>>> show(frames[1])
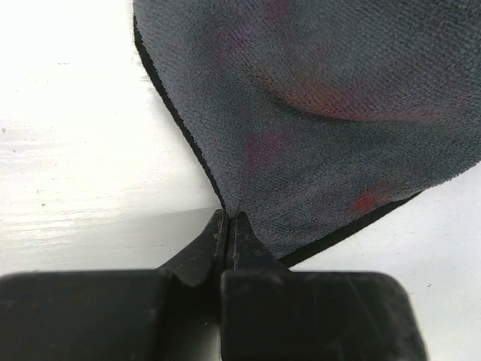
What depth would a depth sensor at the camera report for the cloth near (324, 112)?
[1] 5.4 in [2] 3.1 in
1
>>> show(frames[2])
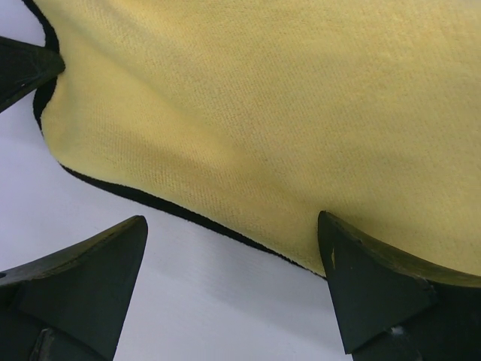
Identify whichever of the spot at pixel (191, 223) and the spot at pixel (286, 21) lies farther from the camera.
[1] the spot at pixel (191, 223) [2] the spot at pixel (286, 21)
1
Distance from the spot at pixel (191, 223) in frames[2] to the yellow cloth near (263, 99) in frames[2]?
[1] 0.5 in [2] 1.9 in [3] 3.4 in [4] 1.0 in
3
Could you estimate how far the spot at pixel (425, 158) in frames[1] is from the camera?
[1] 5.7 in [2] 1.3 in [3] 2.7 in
1
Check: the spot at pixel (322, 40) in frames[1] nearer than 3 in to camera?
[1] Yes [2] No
2
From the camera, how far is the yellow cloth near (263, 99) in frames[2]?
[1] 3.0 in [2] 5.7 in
2
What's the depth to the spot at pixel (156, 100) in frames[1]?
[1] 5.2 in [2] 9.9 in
1
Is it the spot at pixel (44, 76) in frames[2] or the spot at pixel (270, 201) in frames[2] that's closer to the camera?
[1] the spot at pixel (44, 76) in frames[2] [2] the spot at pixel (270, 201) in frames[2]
2
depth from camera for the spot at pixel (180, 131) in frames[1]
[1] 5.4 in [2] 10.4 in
1
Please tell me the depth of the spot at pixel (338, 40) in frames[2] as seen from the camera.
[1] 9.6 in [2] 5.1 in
2
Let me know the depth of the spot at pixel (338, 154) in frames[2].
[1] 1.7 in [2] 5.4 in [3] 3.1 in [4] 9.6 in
2
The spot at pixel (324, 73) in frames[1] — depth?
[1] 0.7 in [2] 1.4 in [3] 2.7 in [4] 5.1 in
4
